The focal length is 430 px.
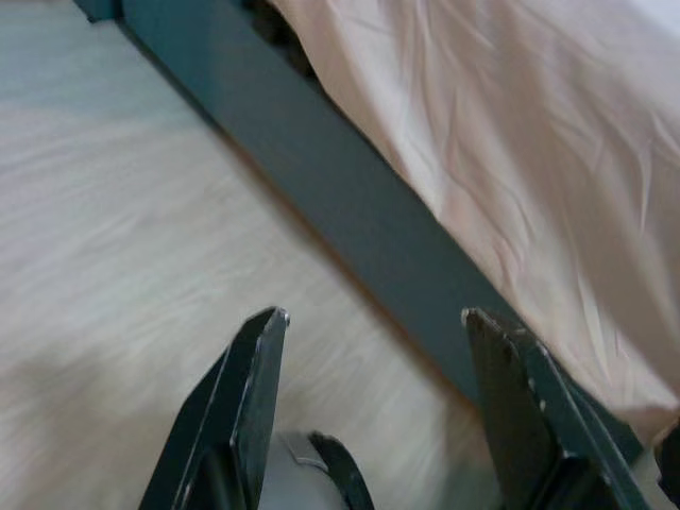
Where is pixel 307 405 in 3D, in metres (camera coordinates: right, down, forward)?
(-0.044, 0.184, 0.521)

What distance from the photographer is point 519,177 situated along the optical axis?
357mm

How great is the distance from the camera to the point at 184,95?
0.683m

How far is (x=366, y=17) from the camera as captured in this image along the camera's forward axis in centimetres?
36.9

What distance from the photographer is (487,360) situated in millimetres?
94

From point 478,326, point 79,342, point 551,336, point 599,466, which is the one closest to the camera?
point 599,466

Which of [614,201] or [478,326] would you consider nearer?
[478,326]

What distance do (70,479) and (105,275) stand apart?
21.7 centimetres

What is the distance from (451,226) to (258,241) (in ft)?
0.969

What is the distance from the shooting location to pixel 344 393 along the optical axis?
545mm

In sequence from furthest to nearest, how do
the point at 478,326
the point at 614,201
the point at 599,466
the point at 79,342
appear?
the point at 79,342 > the point at 614,201 > the point at 478,326 > the point at 599,466

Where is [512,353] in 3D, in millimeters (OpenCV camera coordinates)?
(32, 19, 82)

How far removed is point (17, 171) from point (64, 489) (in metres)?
0.383

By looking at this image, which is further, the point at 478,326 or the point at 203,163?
the point at 203,163

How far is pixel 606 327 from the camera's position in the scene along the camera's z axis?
0.368 m

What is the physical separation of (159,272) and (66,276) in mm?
100

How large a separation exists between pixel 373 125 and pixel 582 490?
371 millimetres

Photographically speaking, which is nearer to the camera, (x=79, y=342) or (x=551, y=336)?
(x=551, y=336)

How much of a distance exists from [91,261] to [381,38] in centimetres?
41.2

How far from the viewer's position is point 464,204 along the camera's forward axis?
394mm

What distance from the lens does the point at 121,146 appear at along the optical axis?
1.997 feet

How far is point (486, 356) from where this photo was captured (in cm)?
9.5

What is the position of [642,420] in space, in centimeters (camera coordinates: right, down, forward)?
(25.9, 14.6, 37.6)
